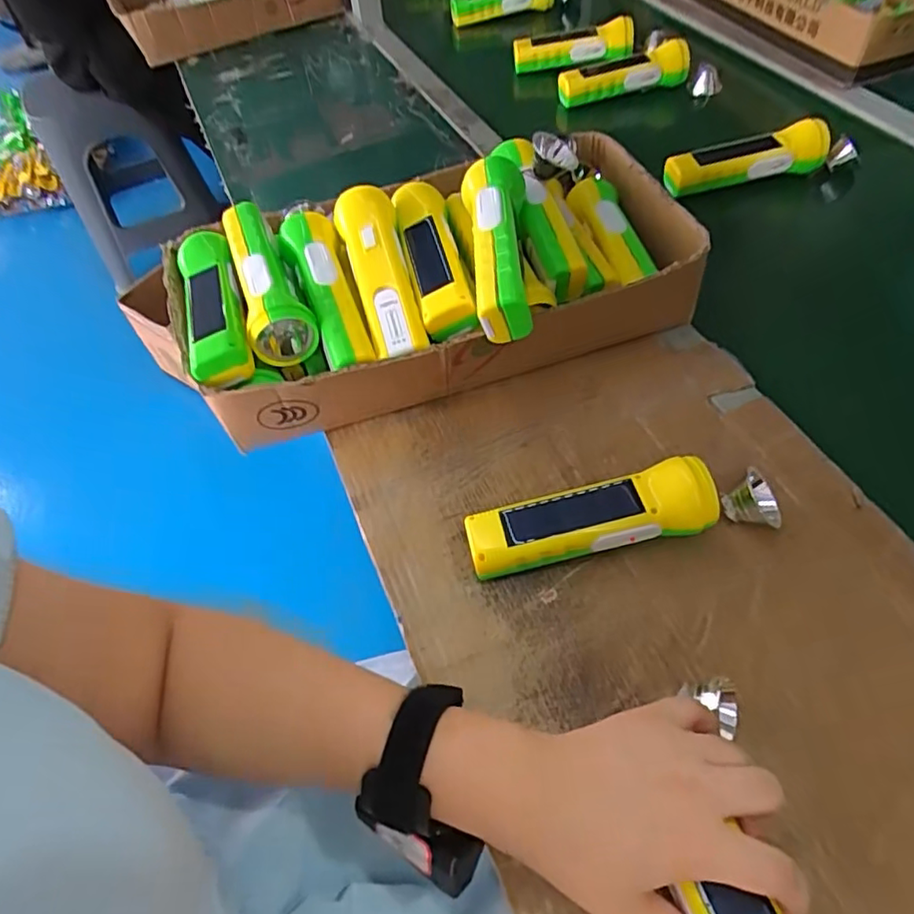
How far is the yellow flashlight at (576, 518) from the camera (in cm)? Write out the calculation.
Opposite edges: (469, 550), (717, 488)
Actual size ≈ 17.4 cm
Size in pixels = √((717 - 469)² + (550 - 488)²) = 256 px
Focal length ≈ 600 px
Distance from the camera = focal length · actual size / size in pixels = 600 · 17.4 / 256 = 40.8 cm
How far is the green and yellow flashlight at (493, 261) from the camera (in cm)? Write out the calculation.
Opposite edges: (491, 155), (501, 344)
Actual size ≈ 15.1 cm
Size in pixels = √((501 - 491)² + (344 - 155)²) = 189 px
Distance from the camera = focal length · actual size / size in pixels = 600 · 15.1 / 189 = 47.9 cm
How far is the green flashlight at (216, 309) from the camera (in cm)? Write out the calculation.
Opposite edges: (205, 230), (224, 388)
Actual size ≈ 13.0 cm
Size in pixels = √((224 - 205)² + (388 - 230)²) = 159 px
Distance from the camera = focal length · actual size / size in pixels = 600 · 13.0 / 159 = 49.1 cm
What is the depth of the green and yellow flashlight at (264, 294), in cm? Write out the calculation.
Opposite edges: (223, 214), (298, 364)
Actual size ≈ 14.1 cm
Size in pixels = √((298 - 223)² + (364 - 214)²) = 168 px
Distance from the camera = focal length · actual size / size in pixels = 600 · 14.1 / 168 = 50.4 cm
